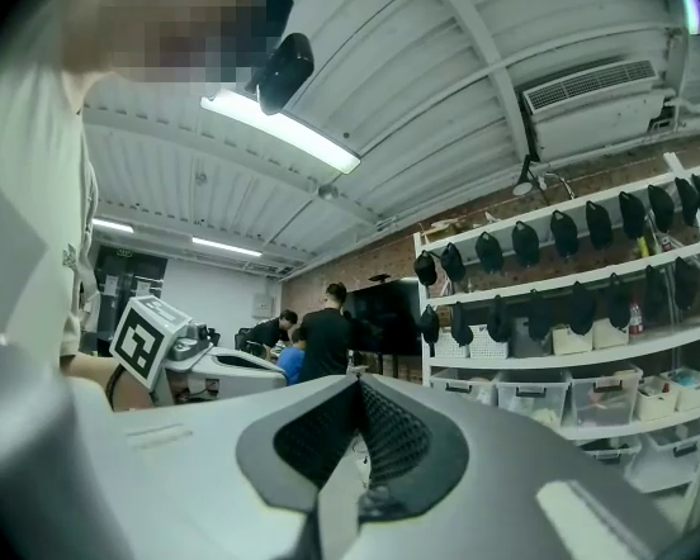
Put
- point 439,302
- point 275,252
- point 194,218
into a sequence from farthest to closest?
point 275,252
point 194,218
point 439,302

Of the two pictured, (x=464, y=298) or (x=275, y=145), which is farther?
(x=275, y=145)

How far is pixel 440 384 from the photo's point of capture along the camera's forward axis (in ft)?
3.580

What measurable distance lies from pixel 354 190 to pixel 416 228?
904mm

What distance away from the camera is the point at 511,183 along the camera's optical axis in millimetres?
1361

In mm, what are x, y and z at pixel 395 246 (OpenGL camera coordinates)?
(596, 448, -2483)

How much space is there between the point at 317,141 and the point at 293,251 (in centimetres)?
317.2

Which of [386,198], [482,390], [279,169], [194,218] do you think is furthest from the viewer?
[194,218]

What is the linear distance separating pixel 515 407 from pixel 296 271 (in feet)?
14.916

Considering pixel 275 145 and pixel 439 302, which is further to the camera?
pixel 275 145

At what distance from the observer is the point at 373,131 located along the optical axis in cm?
142.4

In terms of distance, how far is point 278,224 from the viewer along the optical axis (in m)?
3.126

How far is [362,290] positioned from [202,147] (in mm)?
2197

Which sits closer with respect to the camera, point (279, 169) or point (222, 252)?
point (279, 169)

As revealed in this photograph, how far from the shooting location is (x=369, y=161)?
1794 millimetres

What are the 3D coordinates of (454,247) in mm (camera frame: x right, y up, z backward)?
(699, 219, -1175)

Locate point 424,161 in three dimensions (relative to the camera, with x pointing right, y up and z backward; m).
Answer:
(0.753, 1.230, -1.719)

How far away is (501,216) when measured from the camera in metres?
1.460

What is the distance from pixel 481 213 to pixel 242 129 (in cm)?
240.4

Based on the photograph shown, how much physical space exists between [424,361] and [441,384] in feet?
0.659

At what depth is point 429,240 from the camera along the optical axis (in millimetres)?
1409

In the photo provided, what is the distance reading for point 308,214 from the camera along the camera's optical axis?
2.860m

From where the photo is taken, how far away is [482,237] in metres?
1.018
